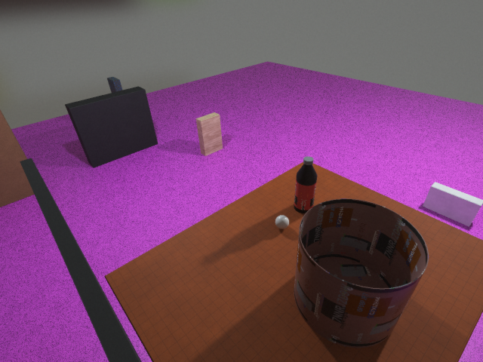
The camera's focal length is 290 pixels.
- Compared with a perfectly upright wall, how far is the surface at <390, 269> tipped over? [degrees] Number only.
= 1
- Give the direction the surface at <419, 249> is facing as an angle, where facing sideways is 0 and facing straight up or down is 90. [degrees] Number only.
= 0
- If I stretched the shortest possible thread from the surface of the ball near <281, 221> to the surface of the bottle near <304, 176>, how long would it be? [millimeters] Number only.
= 71
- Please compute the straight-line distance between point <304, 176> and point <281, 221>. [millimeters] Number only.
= 155
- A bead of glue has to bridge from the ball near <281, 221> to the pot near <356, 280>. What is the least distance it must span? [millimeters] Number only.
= 135
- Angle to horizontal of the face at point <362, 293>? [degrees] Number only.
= 90
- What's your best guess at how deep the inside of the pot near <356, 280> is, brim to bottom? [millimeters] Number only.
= 207
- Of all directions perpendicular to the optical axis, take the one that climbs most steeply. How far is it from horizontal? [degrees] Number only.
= 55
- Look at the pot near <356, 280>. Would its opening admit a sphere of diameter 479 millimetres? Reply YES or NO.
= NO.
